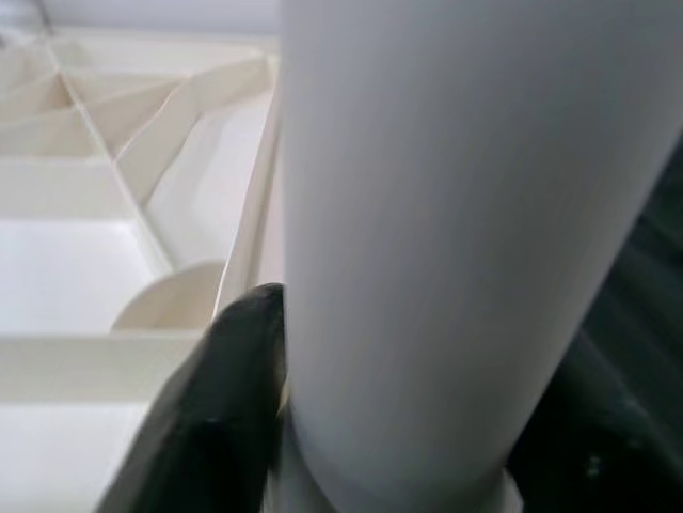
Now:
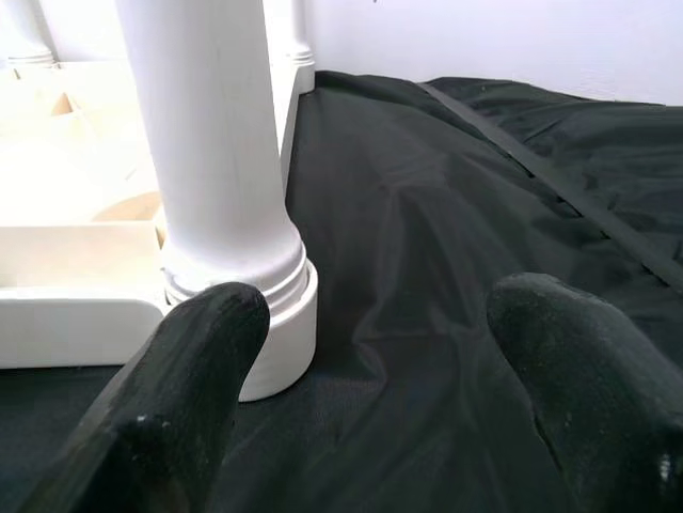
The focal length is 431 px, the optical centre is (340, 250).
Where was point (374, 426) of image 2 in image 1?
out of view
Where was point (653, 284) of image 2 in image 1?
out of view
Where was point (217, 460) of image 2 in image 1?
on the gripper
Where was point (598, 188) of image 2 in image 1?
out of view
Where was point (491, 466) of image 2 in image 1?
out of view
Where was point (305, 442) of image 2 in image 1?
out of view
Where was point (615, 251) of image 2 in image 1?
out of view
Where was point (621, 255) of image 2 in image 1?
out of view
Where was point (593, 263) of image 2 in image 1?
out of view
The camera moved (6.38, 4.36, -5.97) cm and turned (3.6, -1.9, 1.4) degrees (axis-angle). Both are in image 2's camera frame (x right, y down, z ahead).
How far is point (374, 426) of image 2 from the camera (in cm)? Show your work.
Match in image 1: out of view, so can't triangulate
Estimated depth ~ 14.1 cm
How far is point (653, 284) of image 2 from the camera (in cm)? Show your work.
Match in image 1: out of view, so can't triangulate
Estimated depth ~ 20.6 cm
